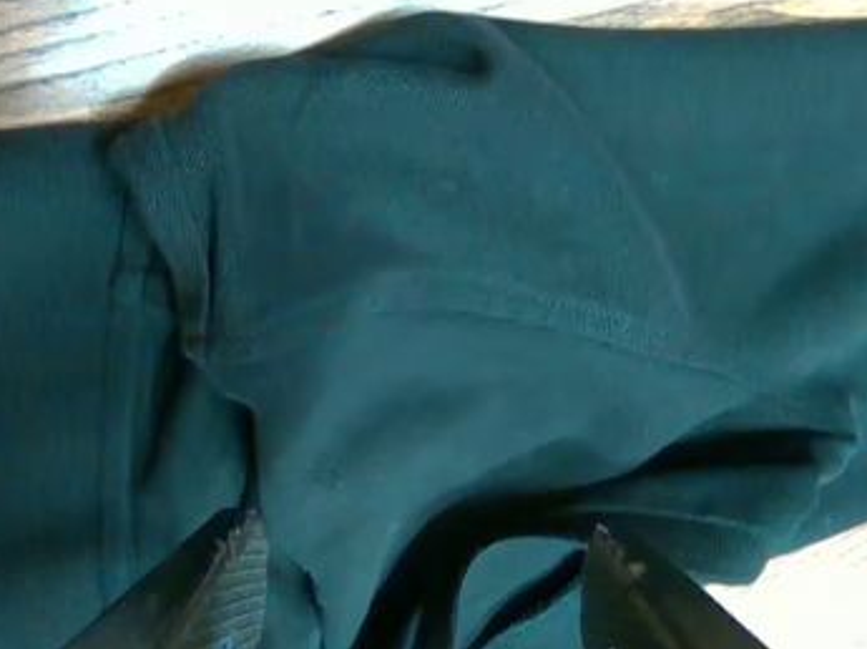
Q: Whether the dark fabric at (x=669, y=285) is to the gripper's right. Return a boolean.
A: true
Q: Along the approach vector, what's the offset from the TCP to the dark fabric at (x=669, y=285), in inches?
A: The dark fabric at (x=669, y=285) is 4.7 in ahead.
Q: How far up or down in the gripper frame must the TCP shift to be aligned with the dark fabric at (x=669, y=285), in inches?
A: Shift 1.1 in down.
